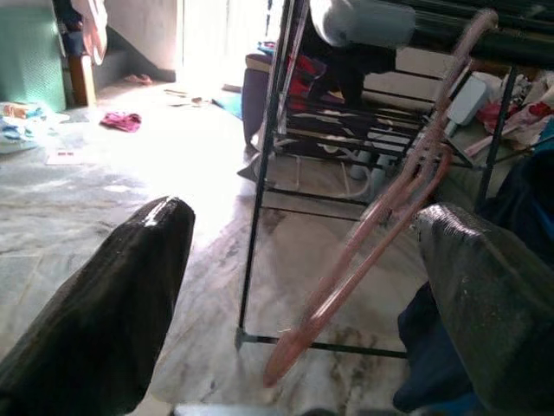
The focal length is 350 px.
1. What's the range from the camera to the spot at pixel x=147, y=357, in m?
0.072
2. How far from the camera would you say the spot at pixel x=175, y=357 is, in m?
0.850
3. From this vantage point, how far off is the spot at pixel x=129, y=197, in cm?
134.1
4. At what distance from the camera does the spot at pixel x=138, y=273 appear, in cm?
6.6
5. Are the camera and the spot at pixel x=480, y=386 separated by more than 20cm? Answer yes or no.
No.
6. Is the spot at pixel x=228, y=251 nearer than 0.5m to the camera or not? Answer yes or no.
No.
